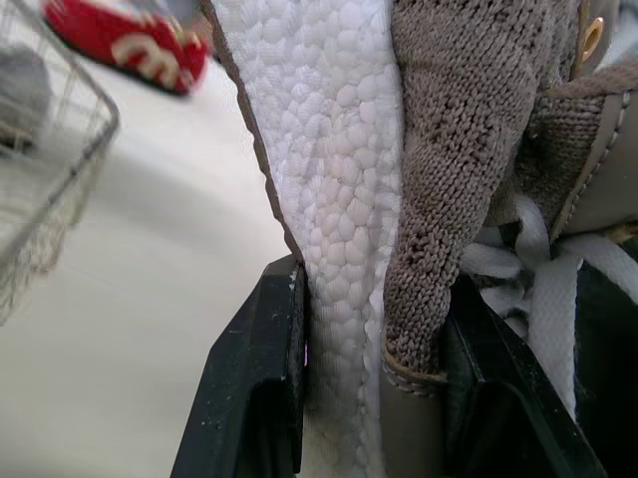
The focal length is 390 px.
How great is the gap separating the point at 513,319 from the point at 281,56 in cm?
7.2

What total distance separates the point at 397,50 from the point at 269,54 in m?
0.028

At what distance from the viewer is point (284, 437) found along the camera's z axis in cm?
6.2

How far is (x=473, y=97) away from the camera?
61mm

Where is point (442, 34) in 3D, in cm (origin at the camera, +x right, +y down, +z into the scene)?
(1.9, -3.2, 6.2)

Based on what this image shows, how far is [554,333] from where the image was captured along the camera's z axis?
0.225 ft

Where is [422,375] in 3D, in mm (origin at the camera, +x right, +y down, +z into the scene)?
(16, 23, 65)

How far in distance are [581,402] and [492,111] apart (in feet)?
0.167

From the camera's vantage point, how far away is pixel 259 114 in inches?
3.44

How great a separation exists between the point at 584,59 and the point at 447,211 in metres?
0.054

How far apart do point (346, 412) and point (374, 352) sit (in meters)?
0.016

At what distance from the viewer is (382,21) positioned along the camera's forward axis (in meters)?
0.069

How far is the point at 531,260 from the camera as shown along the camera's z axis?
0.259 feet

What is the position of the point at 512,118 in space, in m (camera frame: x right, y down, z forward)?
(0.030, -0.018, 0.061)

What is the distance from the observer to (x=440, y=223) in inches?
2.44

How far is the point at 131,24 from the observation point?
410 mm

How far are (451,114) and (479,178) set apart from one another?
11 millimetres

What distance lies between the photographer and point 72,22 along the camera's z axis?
1.273ft
